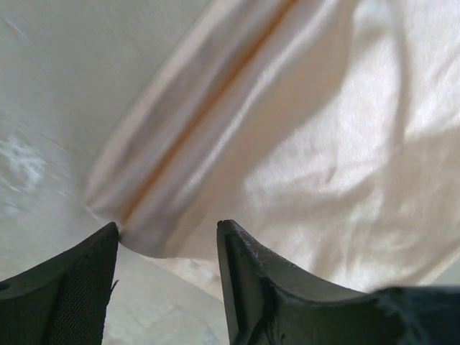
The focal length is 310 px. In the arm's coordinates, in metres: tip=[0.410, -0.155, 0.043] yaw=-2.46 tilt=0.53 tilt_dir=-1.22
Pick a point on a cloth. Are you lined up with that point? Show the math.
Cloth: pixel (303, 129)
Going straight down, the gripper lands at: (166, 207)
Gap right in the picture ≈ 0.080 m
Gap up in the picture ≈ 0.041 m
Picture right, in the arm's axes = (cos(yaw), sin(yaw)) = (cos(-2.46), sin(-2.46)) = (-0.777, -0.630)
Picture up, in the arm's axes = (-sin(yaw), cos(yaw)) = (0.630, -0.777)
Move = gap right * picture right + gap up * picture up = 0.080 * (-0.777, -0.630) + 0.041 * (0.630, -0.777) = (-0.036, -0.082) m
Goal = tip + move = (0.410, -0.155) + (-0.036, -0.082) = (0.374, -0.237) m
Distance to move = sqrt((-0.036)^2 + (-0.082)^2) = 0.090 m
Lined up (within 0.02 m)? 0.090 >= 0.02, so no
